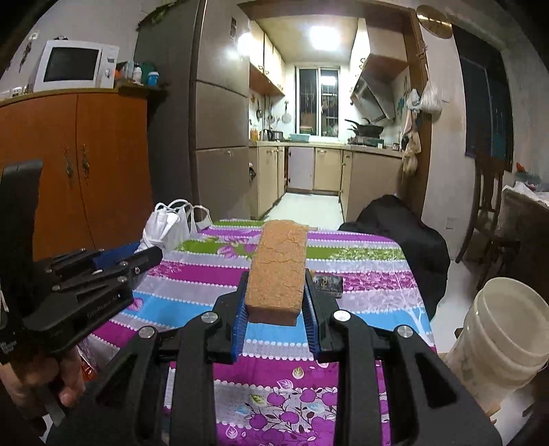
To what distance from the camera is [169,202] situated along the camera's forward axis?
39.43 inches

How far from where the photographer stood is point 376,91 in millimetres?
1769

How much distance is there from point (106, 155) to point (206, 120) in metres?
0.506

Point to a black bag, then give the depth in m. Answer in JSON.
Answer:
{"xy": [398, 223], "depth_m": 1.217}

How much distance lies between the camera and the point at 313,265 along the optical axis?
451 mm

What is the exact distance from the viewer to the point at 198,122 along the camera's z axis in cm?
84.9

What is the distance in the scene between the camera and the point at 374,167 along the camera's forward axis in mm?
1551

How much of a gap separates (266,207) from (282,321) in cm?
213.7

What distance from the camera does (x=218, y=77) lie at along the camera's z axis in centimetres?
87.1

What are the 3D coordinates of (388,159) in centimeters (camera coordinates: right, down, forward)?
(91.5, -55.9, 149.2)

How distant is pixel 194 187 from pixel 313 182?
8.253 ft

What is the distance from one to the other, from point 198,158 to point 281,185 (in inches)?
79.29

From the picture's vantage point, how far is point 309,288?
0.321 feet

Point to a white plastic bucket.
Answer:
(504, 340)

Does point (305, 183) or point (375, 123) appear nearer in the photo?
point (375, 123)

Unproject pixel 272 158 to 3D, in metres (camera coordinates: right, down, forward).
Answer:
(-0.043, -0.759, 2.243)

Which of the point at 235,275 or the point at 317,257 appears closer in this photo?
the point at 235,275

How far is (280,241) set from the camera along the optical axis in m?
0.110

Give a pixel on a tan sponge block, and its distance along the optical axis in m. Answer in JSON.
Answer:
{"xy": [279, 271], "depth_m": 0.100}

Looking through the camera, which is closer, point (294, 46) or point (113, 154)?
point (113, 154)
